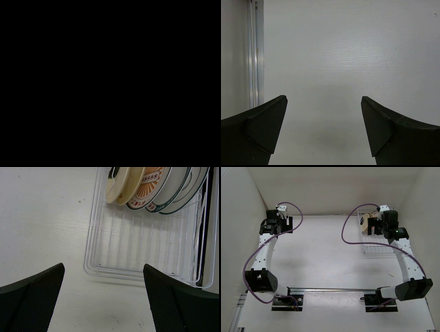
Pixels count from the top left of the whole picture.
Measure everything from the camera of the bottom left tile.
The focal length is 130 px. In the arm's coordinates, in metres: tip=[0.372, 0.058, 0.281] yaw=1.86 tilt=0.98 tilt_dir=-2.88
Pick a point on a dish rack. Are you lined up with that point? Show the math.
Dish rack: at (91, 236)
Where the gripper would land if it went straight down: (104, 264)
Error right in the picture ~ -0.041 m
Error up in the picture ~ 0.089 m
Picture right, in the arm's axes = (cos(yaw), sin(yaw)) = (cos(1.86), sin(1.86)) = (-0.285, 0.958)
Picture up, in the arm's axes = (-sin(yaw), cos(yaw)) = (-0.958, -0.285)
Move = error right * picture right + error up * picture up = -0.041 * (-0.285, 0.958) + 0.089 * (-0.958, -0.285) = (-0.074, -0.065) m
New position = tip + move = (0.372, 0.058) + (-0.074, -0.065) = (0.298, -0.007) m
Length of the move = sqrt((-0.074)**2 + (-0.065)**2) = 0.098 m
Lined up (within 0.02 m)? 0.098 >= 0.02, so no
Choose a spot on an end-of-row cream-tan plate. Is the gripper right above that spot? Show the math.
End-of-row cream-tan plate: at (123, 184)
Where the gripper would land if it went straight down: (104, 264)
Error right in the picture ~ 0.046 m
Error up in the picture ~ 0.199 m
Picture right, in the arm's axes = (cos(yaw), sin(yaw)) = (cos(1.86), sin(1.86)) = (-0.285, 0.958)
Picture up, in the arm's axes = (-sin(yaw), cos(yaw)) = (-0.958, -0.285)
Move = error right * picture right + error up * picture up = 0.046 * (-0.285, 0.958) + 0.199 * (-0.958, -0.285) = (-0.204, -0.013) m
New position = tip + move = (0.372, 0.058) + (-0.204, -0.013) = (0.168, 0.045) m
Length of the move = sqrt((-0.204)**2 + (-0.013)**2) = 0.204 m
Lined up (within 0.02 m)? 0.204 >= 0.02, so no
